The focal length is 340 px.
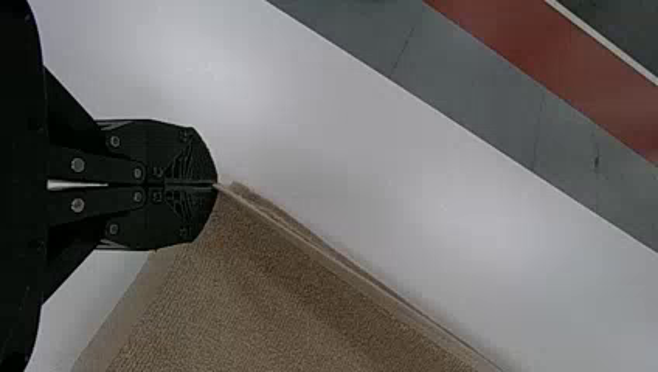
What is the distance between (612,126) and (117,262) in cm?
267.8

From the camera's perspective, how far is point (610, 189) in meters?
1.827

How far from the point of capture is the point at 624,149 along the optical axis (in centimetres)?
201.4

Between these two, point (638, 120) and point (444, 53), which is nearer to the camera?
point (444, 53)

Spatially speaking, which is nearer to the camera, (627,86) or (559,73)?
(559,73)

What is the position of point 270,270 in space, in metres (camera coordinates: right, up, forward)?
(-0.042, -0.062, 0.244)

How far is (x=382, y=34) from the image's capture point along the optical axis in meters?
1.618

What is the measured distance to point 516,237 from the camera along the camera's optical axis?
0.337 meters

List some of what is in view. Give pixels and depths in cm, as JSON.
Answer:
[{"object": "towel", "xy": [256, 285], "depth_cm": 23.8}]

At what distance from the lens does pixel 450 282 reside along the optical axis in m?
0.293

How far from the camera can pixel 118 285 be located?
0.211m

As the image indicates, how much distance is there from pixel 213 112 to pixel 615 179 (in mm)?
2341

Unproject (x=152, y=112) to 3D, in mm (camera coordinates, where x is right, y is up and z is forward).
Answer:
(-136, 56, 257)

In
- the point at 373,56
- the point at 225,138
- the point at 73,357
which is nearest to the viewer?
the point at 73,357

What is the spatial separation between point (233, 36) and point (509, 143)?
1.676 meters

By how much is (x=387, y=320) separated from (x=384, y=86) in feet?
0.739

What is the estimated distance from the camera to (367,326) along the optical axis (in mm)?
254

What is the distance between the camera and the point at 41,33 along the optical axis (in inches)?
9.87
